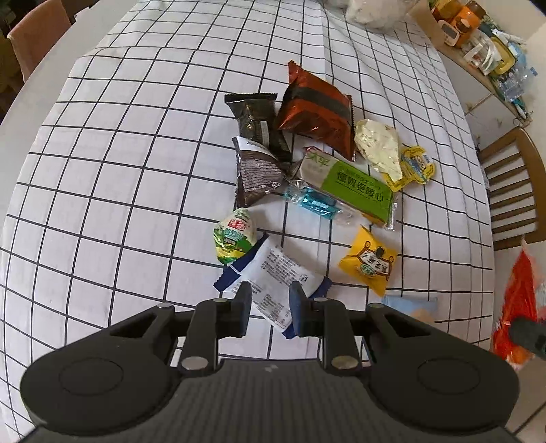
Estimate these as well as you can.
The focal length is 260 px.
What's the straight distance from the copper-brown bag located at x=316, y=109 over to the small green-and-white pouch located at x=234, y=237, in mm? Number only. 140
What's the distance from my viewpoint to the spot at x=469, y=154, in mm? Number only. 352
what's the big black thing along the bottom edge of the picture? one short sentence it looks like a black robot gripper with several prongs.
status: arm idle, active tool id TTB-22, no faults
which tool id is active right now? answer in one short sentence the active tool id is TTB-22.
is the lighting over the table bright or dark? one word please bright
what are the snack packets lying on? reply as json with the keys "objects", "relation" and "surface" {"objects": "snack packets", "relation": "on", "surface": "white checked tablecloth"}
